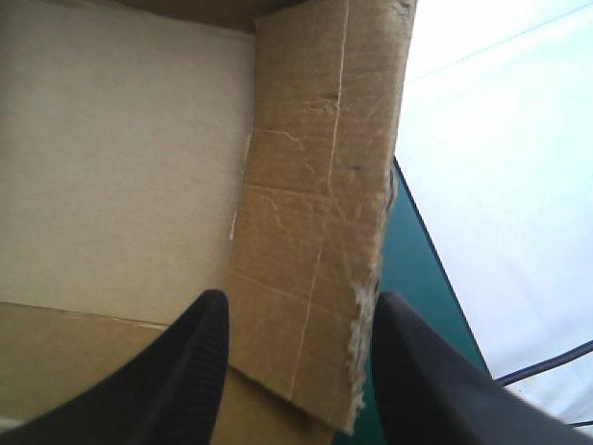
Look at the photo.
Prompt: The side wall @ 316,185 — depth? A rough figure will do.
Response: I'd estimate 0.21 m.

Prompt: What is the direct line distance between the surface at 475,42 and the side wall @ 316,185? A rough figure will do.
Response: About 0.22 m apart.

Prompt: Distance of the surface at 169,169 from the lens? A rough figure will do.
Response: Estimated at 0.28 m.

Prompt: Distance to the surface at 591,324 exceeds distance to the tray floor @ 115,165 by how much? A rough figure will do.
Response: 0.09 m more distance.

